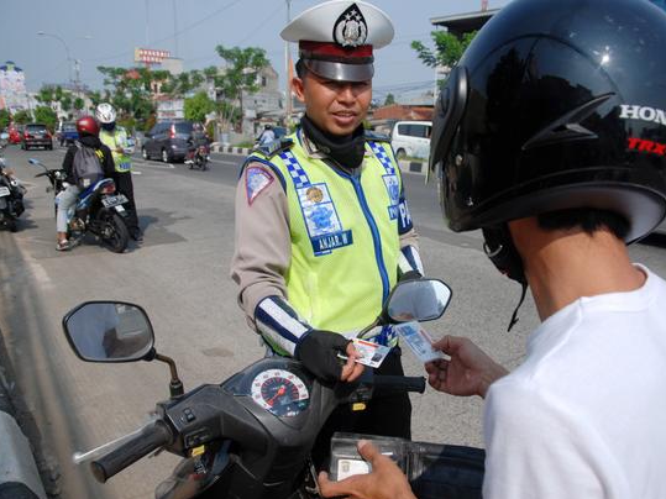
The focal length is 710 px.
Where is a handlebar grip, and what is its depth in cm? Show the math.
Position in the image: (131, 451)
Opposite edges: (93, 474), (168, 427)
Span in the image = √((168 − 93)² + (474 − 427)²) = 89 px
Actual span ≈ 11.8 cm
Depth = focal length × actual span / span in the image = 710 × 11.8 / 89 = 94.1 cm
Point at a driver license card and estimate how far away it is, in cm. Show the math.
Position in the image: (418, 341)
Opposite edges: (400, 324), (436, 360)
Span in the image = √((436 − 400)² + (360 − 324)²) = 51 px
Actual span ≈ 8.1 cm
Depth = focal length × actual span / span in the image = 710 × 8.1 / 51 = 112.8 cm
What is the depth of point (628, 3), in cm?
91.8
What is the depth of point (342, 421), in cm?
120.1
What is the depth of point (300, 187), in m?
1.21
